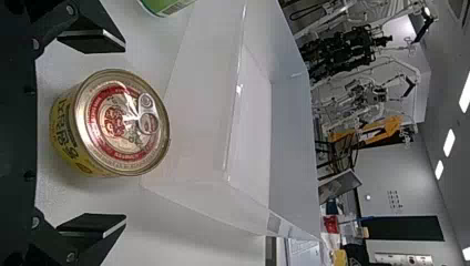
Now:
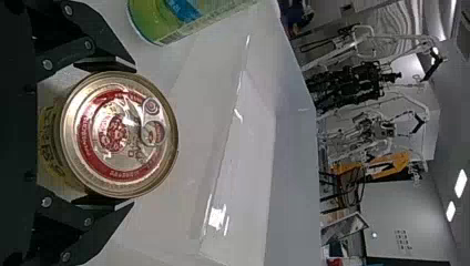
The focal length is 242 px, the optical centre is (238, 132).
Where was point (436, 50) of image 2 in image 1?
[427, 10]
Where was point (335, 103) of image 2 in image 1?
[327, 71]
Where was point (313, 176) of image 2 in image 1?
[308, 135]
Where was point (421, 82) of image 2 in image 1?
[412, 44]
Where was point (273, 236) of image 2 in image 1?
[275, 190]
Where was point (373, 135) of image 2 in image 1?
[365, 101]
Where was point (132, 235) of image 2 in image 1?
[162, 179]
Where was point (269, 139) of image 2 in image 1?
[266, 104]
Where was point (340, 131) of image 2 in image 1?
[333, 99]
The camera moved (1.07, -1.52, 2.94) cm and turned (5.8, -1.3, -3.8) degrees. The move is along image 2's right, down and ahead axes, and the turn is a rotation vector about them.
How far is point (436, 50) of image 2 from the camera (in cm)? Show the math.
Same point in image 1: (427, 10)
Lens distortion: small
Corrected for the turn = (427, 10) rotated by (-5.8, 1.3, 3.8) degrees = (435, 50)
Parallax in x = 435 − 436 = -1 px, too small to triangulate
Depth ≈ 231.3 cm
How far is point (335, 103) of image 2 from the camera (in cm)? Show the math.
Same point in image 1: (327, 71)
Lens distortion: small
Corrected for the turn = (327, 71) rotated by (-5.8, 1.3, 3.8) degrees = (335, 102)
Parallax in y = 102 − 103 = -1 px, too small to triangulate
Depth ≈ 296.8 cm
